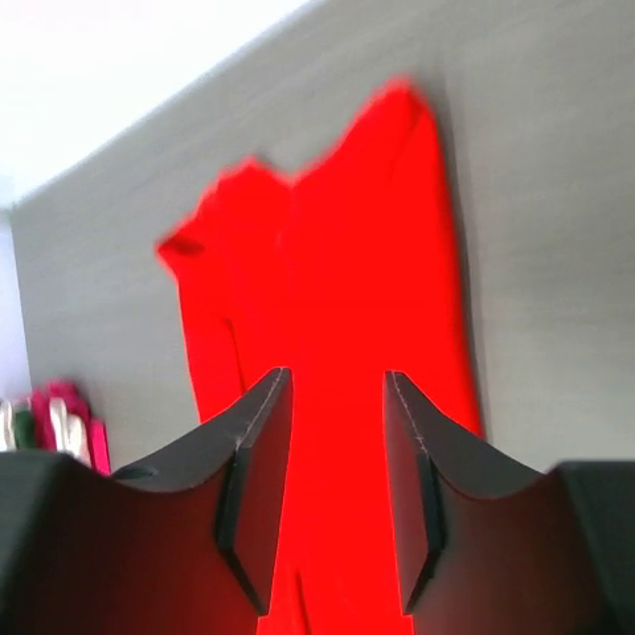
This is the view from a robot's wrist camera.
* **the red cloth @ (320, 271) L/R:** Left.
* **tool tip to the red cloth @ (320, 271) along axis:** 132mm.
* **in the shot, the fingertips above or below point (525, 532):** Above.
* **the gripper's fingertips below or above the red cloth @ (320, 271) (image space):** Below.
